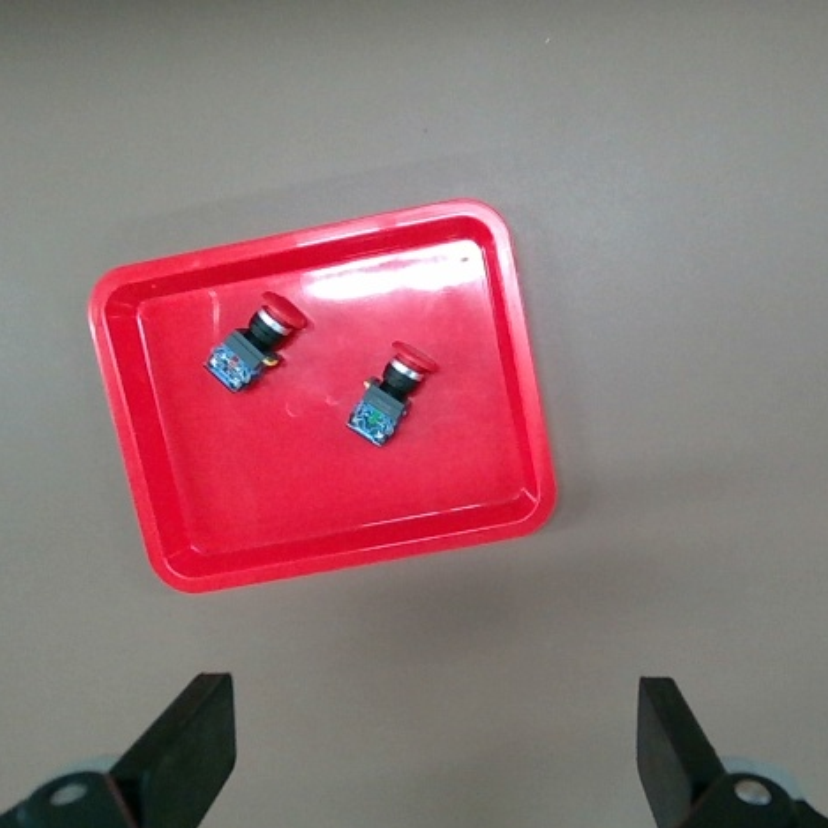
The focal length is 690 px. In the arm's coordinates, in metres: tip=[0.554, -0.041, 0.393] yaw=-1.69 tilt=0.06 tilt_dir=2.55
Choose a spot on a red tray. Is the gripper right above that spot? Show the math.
Red tray: at (255, 484)
Going straight down, the gripper lands at: (483, 437)
Error right in the picture ≈ -0.191 m
Error up in the picture ≈ -0.037 m
Picture right, in the arm's axes = (cos(yaw), sin(yaw)) = (cos(-1.69), sin(-1.69)) = (-0.119, -0.993)
Picture up, in the arm's axes = (-sin(yaw), cos(yaw)) = (0.993, -0.119)
Move = error right × picture right + error up × picture up = -0.191 × (-0.119, -0.993) + (-0.037) × (0.993, -0.119) = (-0.014, 0.194) m
Target = tip + move = (0.554, -0.041) + (-0.014, 0.194) = (0.540, 0.153) m
Distance to move = √((-0.014)² + 0.194²) = 0.195 m
Lined up (within 0.02 m)? 0.195 ≥ 0.02, so no
